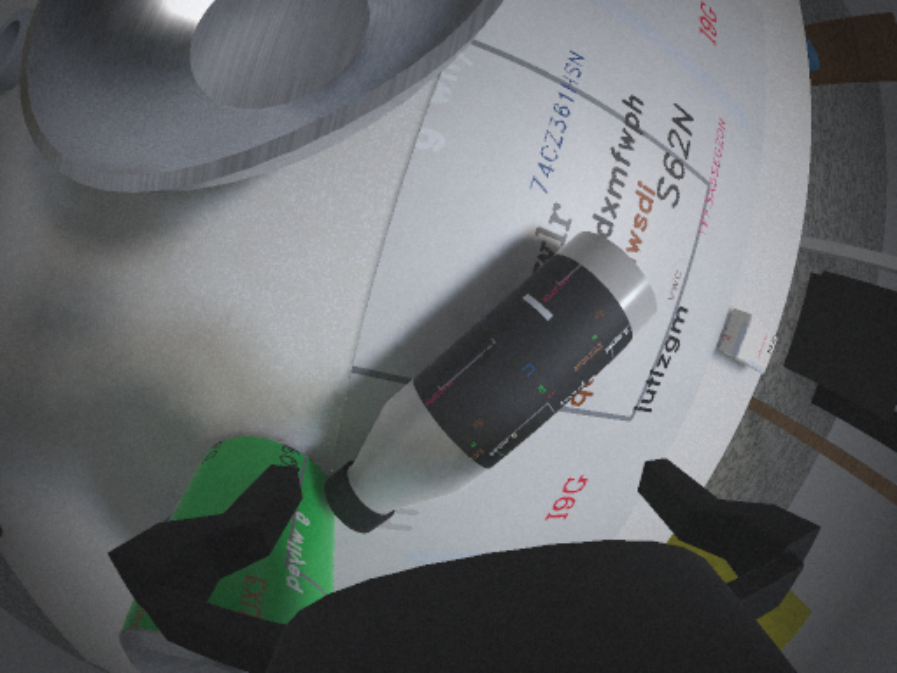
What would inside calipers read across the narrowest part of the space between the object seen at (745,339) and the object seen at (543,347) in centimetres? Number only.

11.7

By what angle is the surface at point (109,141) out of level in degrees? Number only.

70

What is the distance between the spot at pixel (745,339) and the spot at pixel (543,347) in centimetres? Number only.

18.0

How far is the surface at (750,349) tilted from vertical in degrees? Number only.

89

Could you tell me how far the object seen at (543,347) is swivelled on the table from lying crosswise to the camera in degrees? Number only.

40

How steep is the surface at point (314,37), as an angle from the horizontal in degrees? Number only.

0

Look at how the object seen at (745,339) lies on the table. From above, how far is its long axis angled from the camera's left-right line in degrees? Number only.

20

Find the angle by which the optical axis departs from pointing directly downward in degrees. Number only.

21

